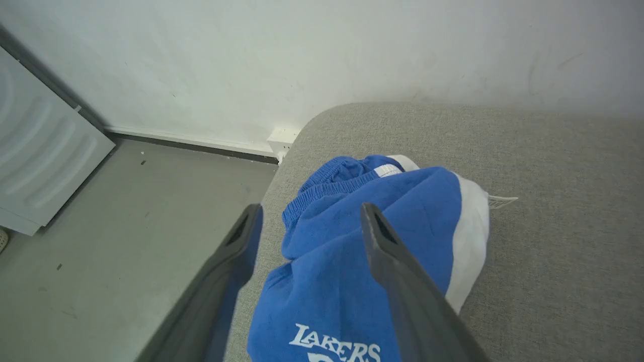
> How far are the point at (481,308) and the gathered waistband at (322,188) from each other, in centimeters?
14.9
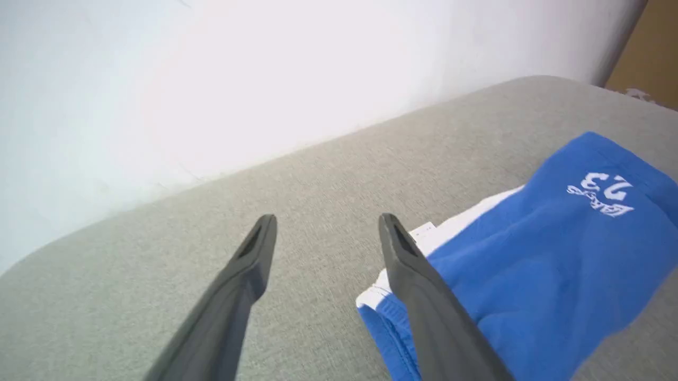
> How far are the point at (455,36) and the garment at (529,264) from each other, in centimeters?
53.5
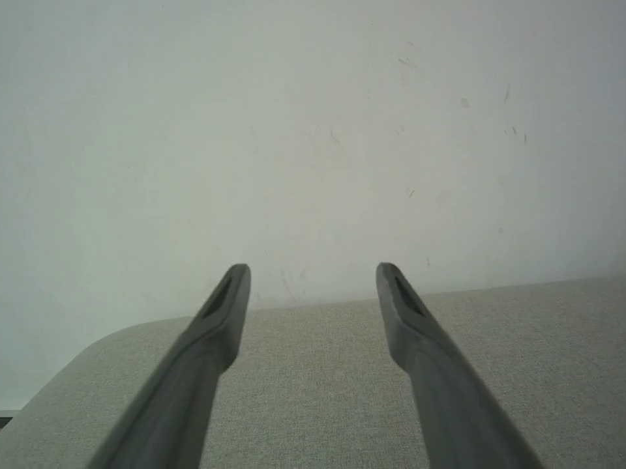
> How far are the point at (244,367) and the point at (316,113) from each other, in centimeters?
37.0
